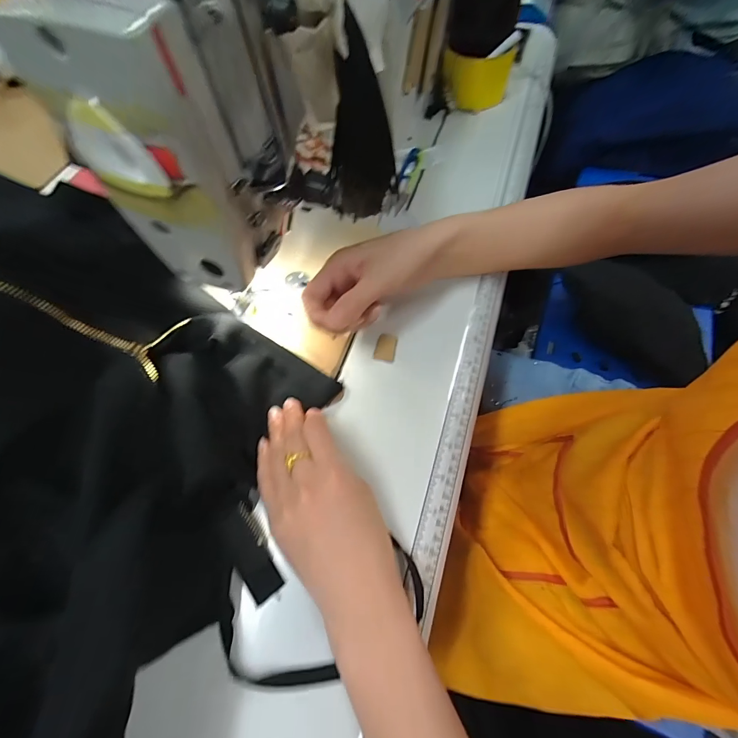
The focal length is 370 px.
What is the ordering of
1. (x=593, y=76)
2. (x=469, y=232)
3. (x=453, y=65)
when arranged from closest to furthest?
(x=469, y=232), (x=453, y=65), (x=593, y=76)

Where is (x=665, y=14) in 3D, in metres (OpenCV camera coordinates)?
(0.574, -0.686, 0.708)

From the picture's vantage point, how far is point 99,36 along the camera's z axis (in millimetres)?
131

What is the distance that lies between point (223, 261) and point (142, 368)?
118 millimetres

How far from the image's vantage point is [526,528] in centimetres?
42.1

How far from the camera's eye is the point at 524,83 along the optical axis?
18.91 inches

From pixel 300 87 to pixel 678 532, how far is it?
37.4 centimetres

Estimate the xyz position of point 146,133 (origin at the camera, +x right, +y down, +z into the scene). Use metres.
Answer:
(-0.099, -0.104, 0.162)

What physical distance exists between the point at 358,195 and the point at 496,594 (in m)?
0.411

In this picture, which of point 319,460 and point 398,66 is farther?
point 398,66

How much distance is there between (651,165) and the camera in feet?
2.753

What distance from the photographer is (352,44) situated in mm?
201

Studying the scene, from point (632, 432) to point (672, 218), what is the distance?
0.197m

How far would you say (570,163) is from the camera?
2.810 feet

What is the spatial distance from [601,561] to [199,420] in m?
0.365

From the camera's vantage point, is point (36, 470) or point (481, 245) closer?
point (36, 470)

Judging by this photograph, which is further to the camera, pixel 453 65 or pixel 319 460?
pixel 453 65

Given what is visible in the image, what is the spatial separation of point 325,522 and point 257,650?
0.094 meters

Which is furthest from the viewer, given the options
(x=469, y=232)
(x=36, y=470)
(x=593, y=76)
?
(x=593, y=76)

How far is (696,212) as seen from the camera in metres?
0.302

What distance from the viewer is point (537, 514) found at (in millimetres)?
405

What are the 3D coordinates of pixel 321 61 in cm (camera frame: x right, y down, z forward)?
(-2.9, -18.7, 22.2)

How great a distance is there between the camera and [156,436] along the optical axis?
0.843 feet
